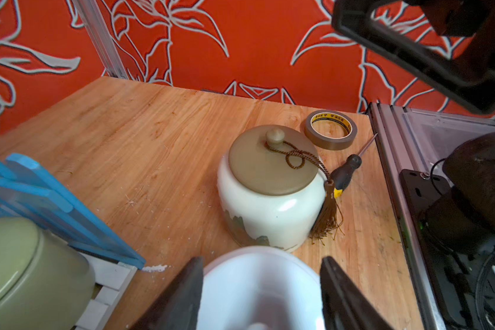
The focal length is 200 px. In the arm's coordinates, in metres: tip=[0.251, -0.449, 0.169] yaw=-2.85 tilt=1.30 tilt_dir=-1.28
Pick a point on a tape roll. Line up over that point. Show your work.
Tape roll: at (329, 143)
Spot straight below the gripper: (258, 284)
Error right in the picture ≈ 0.132 m
Error up in the picture ≈ 0.246 m
Picture right, in the arm's axes = (cos(yaw), sin(yaw)) = (cos(-2.85), sin(-2.85)) = (-0.958, -0.287)
Picture up, in the arm's axes = (-sin(yaw), cos(yaw)) = (0.287, -0.958)
Move = error right · picture right + error up · picture up = 0.132 · (-0.958, -0.287) + 0.246 · (0.287, -0.958) = (-0.056, -0.274) m
Target = tip + move = (0.251, -0.449) + (-0.056, -0.274) = (0.195, -0.723) m
Distance to move = √((-0.056)² + (-0.274)²) = 0.280 m
Lined up to begin with (within 0.02 m)? 0.280 ≥ 0.02, so no
